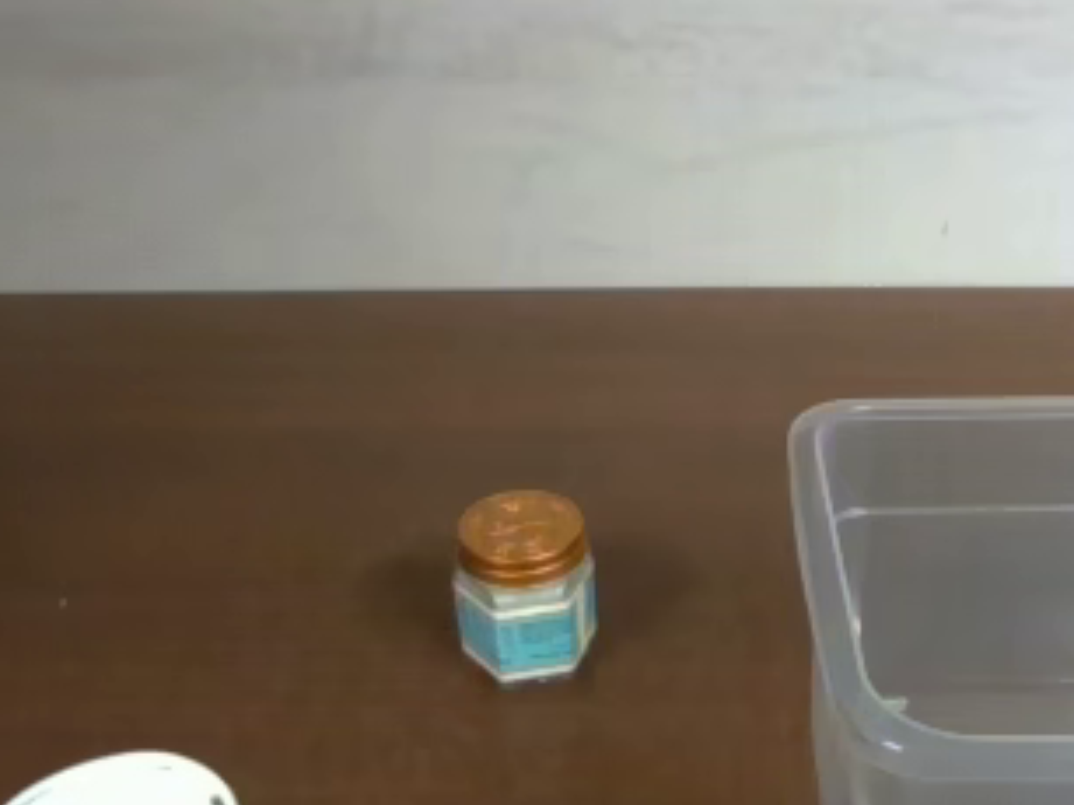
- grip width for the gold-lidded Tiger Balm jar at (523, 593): 0.041m
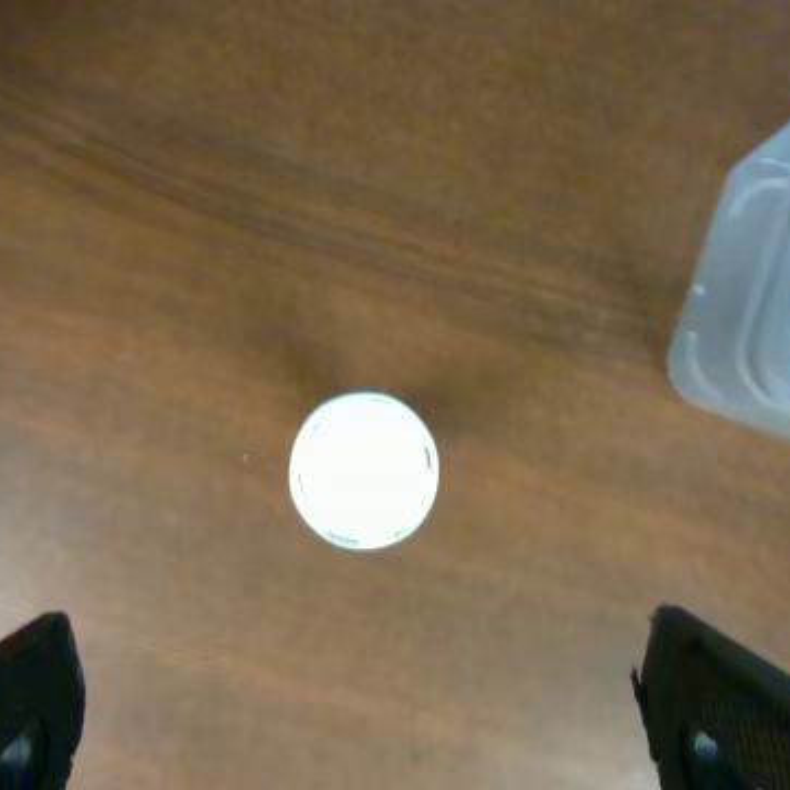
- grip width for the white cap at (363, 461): 0.034m
